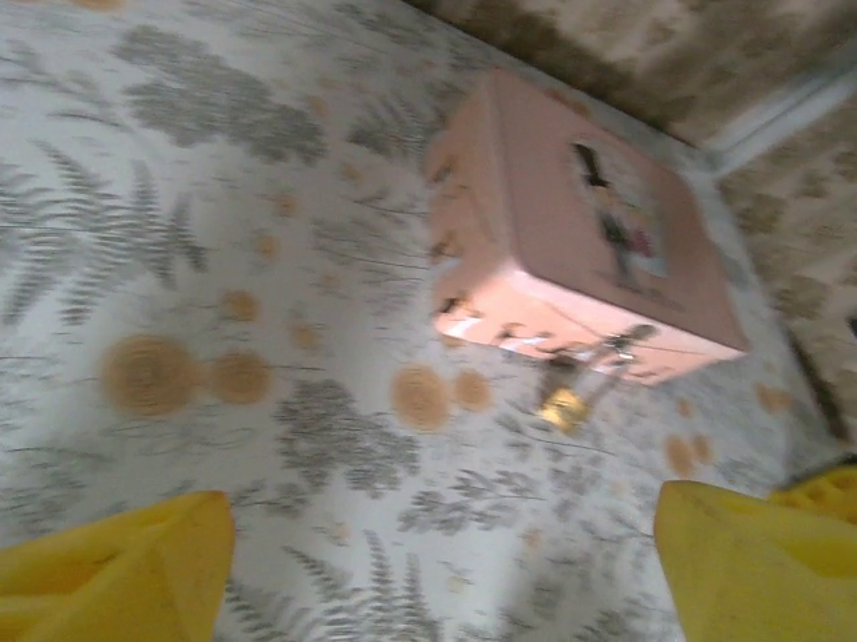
Question: From this vantage point, how far off is the padlock at pixel 563,401, in millimeters? Return JSON.
Answer: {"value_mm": 358}

Question: Tell me the sideways distance I'd have to cover to line up with the padlock at pixel 563,401. Use millimeters. Return JSON. Use signs: + is right.
Answer: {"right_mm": 87}

